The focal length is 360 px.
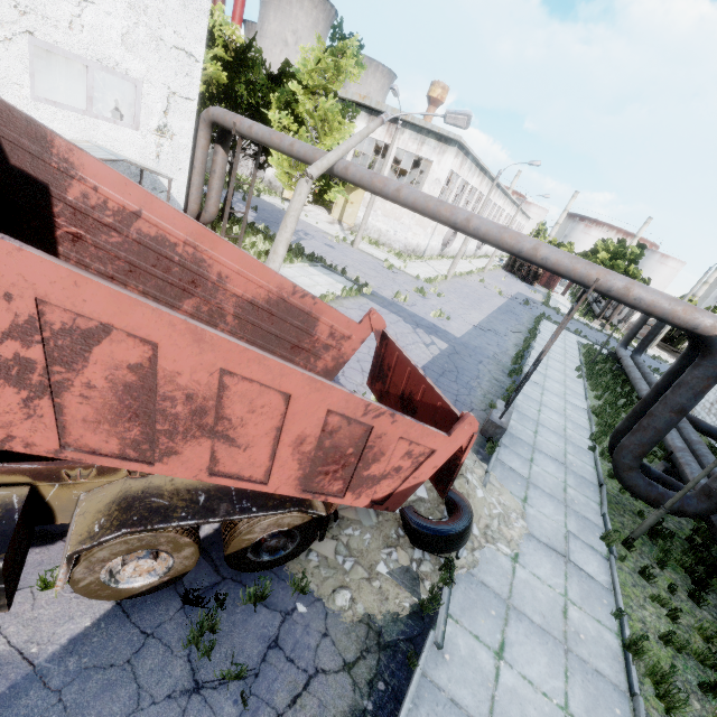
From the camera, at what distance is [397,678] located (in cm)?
465

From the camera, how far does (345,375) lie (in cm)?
1079

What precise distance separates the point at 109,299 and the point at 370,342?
1155 centimetres

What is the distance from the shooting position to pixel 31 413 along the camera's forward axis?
2.43 metres

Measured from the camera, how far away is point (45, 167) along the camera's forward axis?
399 centimetres

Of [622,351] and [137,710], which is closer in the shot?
[137,710]

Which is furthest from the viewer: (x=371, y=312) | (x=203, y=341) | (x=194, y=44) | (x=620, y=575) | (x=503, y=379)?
(x=503, y=379)

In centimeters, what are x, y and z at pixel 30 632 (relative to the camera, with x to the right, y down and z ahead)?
(-348, 291, 381)

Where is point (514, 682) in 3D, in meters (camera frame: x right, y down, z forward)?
(2.23, 4.63, 5.12)

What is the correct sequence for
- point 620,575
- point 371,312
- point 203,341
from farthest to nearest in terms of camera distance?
1. point 620,575
2. point 371,312
3. point 203,341

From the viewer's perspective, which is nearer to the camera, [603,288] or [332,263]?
[603,288]

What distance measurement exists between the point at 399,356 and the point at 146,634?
5161 millimetres

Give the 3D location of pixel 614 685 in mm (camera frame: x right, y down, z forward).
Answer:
(4014, 5120, 5621)

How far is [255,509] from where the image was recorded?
4.30m

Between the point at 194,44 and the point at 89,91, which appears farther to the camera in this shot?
the point at 194,44

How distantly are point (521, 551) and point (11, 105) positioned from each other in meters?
10.0

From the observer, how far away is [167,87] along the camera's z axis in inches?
439

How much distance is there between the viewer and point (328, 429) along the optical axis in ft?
12.2

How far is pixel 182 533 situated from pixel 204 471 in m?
1.31

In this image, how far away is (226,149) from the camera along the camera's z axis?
14328 mm

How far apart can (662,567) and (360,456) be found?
9.03m

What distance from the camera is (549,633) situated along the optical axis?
5973mm

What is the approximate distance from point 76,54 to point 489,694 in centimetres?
1583
